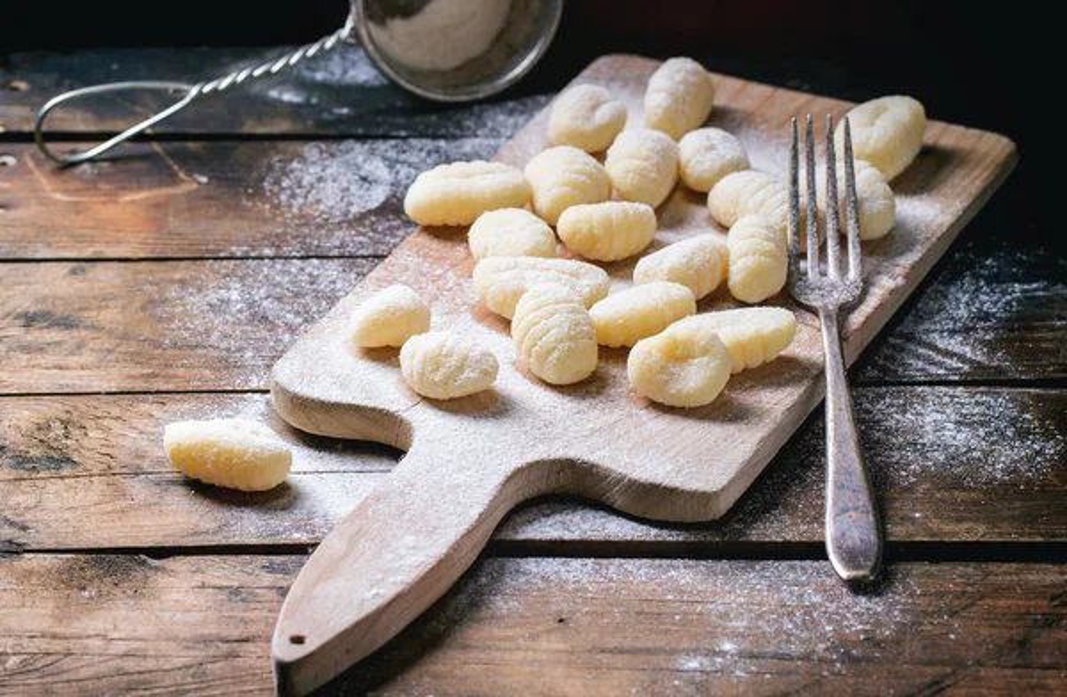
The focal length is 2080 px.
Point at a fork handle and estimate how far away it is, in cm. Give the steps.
Location: (847, 472)
Endpoints: (829, 308), (858, 578)
Size in pixels = sqrt((858 - 829)**2 + (578 - 308)**2) = 272 px
Physical size ~ 8.9 cm
Depth = focal length * physical size / size in pixels = 2080 * 8.9 / 272 = 68.1 cm
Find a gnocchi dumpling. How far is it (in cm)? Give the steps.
Location: (532, 272)
Endpoints: (475, 281), (610, 280)
Size in pixels = sqrt((610 - 475)**2 + (281 - 280)**2) = 135 px
Physical size ~ 5.0 cm
Depth = focal length * physical size / size in pixels = 2080 * 5.0 / 135 = 77.0 cm
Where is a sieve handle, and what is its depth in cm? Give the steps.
Location: (169, 88)
Endpoints: (34, 137), (347, 31)
Size in pixels = sqrt((347 - 34)**2 + (137 - 31)**2) = 330 px
Physical size ~ 15.0 cm
Depth = focal length * physical size / size in pixels = 2080 * 15.0 / 330 = 94.5 cm
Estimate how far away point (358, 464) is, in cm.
72.2
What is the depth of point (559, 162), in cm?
83.0
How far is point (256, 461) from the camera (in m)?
0.692
